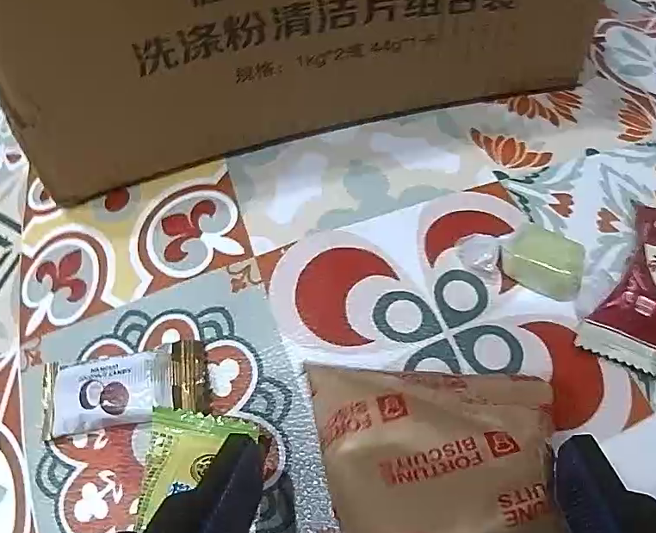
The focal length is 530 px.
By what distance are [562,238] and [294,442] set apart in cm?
10.3

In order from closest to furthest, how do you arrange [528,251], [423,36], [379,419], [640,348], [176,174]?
[379,419] → [640,348] → [528,251] → [423,36] → [176,174]

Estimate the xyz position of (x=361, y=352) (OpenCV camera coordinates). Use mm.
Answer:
(9, 25, 150)

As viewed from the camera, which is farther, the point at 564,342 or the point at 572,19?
the point at 572,19

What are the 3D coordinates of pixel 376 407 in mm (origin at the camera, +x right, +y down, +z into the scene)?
(10, 31, 112)

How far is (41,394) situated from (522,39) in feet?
0.70

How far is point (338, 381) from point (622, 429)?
8.2 centimetres

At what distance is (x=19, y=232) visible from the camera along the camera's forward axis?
19.5 cm

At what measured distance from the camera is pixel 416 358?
14.7 centimetres

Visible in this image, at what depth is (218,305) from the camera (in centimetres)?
16.4

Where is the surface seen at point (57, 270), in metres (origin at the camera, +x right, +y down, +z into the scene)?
(-0.101, 0.000, 0.179)

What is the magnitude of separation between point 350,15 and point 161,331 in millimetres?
118

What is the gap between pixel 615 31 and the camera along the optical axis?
0.25m

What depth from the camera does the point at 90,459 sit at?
5.43 inches

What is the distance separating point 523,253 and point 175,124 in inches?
4.98

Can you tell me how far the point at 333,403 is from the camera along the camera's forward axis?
0.395 feet

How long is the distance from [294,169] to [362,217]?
35mm

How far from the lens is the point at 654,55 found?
0.23 m

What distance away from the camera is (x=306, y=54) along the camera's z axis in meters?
0.17

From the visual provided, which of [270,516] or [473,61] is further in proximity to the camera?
[473,61]

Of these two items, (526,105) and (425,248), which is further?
(526,105)

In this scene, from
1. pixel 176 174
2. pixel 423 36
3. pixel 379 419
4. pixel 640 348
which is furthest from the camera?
pixel 176 174

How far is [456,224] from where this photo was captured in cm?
17.4
